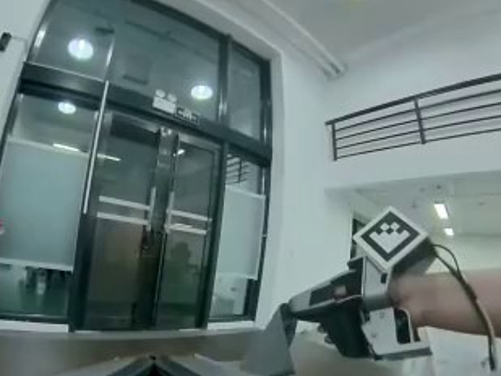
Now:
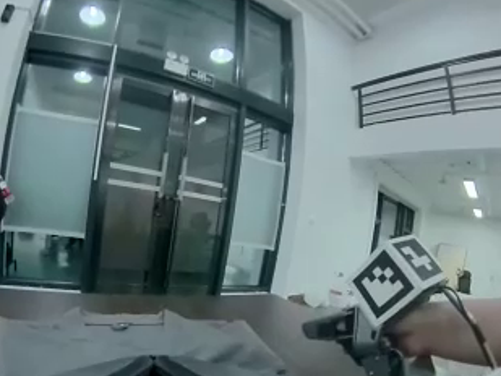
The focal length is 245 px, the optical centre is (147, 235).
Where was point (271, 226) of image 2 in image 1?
[253, 256]
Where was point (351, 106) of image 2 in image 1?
[325, 140]
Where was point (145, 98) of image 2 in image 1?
[132, 132]
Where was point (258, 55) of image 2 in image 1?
[239, 94]
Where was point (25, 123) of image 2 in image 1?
[15, 154]
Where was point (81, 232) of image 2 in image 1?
[69, 265]
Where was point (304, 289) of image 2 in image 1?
hidden
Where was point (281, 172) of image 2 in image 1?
[261, 204]
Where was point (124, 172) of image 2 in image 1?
[113, 206]
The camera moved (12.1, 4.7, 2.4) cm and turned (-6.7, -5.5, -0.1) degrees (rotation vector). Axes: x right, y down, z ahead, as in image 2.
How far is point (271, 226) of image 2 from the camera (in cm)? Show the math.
Same point in image 1: (253, 256)
Lens distortion: too large to triangulate
Depth by eye ≈ 317.6 cm
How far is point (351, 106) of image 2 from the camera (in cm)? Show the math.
Same point in image 1: (325, 140)
Lens distortion: too large to triangulate
Depth by eye ≈ 299.7 cm
